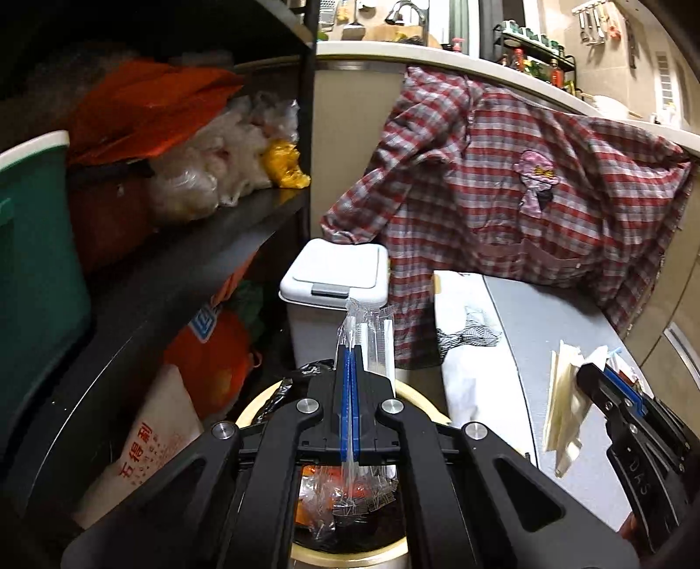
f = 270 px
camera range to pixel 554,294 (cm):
55.4
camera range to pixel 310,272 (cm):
49.6
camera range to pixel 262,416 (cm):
29.7
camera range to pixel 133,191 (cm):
24.2
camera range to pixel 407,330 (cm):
70.5
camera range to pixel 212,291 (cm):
27.3
